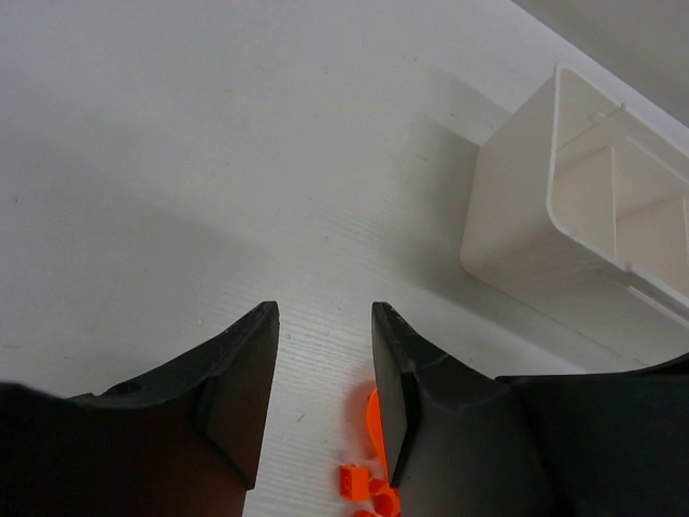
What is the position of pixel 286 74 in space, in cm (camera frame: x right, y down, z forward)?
(-4.3, -13.6, 30.1)

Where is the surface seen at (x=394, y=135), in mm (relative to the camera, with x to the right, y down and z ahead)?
(37, -101, 327)

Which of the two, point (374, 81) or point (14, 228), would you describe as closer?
point (14, 228)

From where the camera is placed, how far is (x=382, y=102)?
1.092 feet

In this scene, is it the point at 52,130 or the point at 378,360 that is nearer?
the point at 378,360

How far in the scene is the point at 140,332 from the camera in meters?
0.210

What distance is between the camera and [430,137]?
34.4 centimetres

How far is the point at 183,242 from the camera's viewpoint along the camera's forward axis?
233 millimetres

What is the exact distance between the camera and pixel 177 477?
0.063 m

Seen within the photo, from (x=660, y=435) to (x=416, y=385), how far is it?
4.7 cm

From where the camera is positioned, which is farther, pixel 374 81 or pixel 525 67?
pixel 525 67

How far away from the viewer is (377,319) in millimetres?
131

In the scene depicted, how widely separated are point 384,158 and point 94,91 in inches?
7.50

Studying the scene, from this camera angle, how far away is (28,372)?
0.186m

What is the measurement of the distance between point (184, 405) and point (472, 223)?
0.935 ft

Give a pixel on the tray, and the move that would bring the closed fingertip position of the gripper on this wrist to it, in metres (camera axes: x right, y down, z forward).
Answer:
(582, 215), offset (0.189, -0.054, 0.176)

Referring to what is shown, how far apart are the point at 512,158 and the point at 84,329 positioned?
0.278 m

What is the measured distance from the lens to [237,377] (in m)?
0.092
